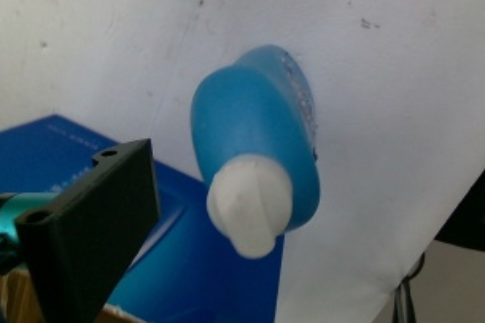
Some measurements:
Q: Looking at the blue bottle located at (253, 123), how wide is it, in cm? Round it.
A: 5
